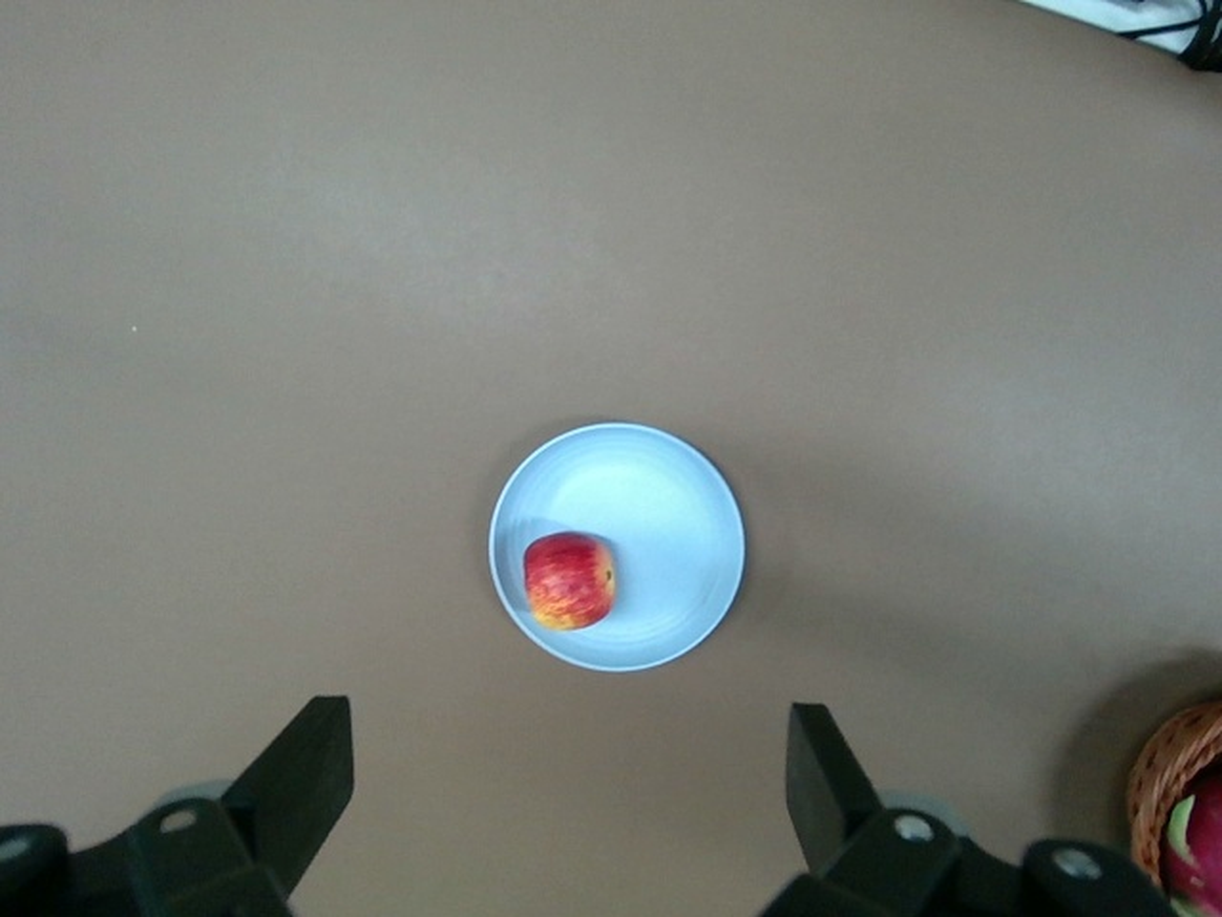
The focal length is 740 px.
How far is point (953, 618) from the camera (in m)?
0.60
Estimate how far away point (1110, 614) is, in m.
0.60
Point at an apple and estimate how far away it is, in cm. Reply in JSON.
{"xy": [569, 568], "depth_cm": 54.1}
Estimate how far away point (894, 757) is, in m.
0.62
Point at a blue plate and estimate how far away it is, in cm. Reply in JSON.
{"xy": [631, 486], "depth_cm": 59.2}
